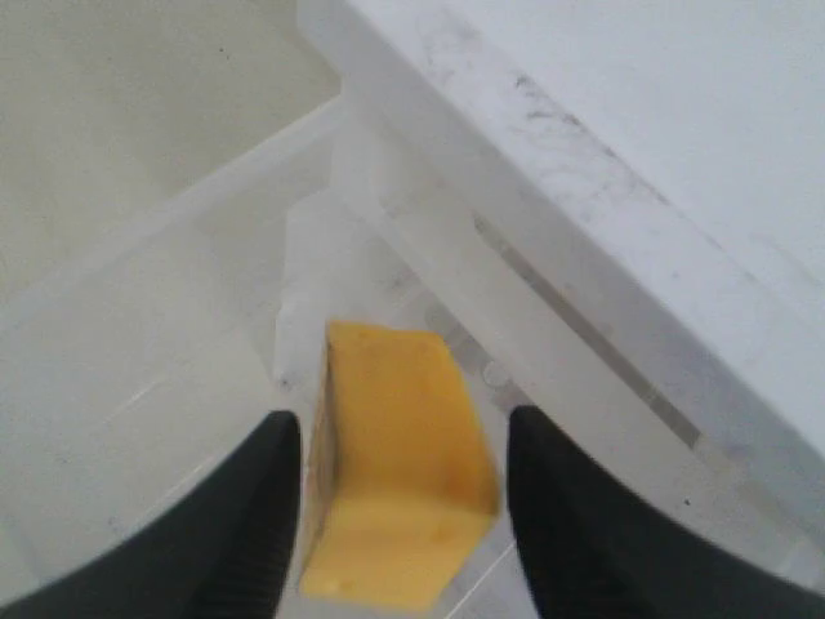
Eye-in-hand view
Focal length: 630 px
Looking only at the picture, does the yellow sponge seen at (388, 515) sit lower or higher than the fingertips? Lower.
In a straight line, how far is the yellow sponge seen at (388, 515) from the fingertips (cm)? 1.2 centimetres.
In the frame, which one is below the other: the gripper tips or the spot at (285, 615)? The spot at (285, 615).
